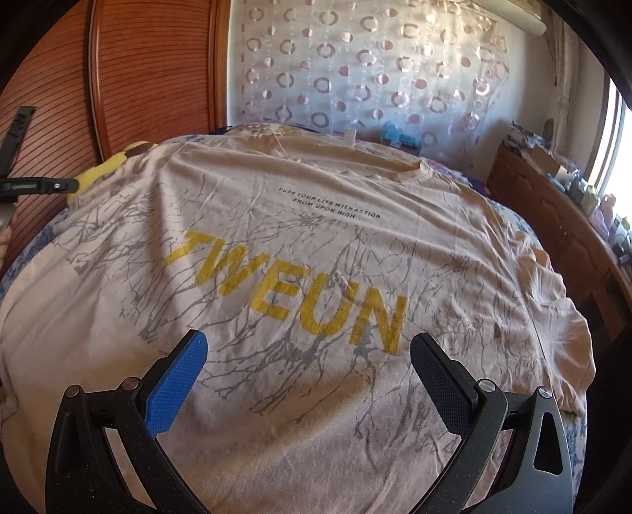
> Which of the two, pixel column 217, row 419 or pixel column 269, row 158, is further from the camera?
Pixel column 269, row 158.
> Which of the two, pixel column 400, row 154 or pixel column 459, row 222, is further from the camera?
Pixel column 400, row 154.
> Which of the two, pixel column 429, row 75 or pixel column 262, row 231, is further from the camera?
Pixel column 429, row 75.
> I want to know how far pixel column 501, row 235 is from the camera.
223 mm.
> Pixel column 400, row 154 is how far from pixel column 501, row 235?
1143 mm.
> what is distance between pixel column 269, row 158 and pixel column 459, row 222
237 mm.
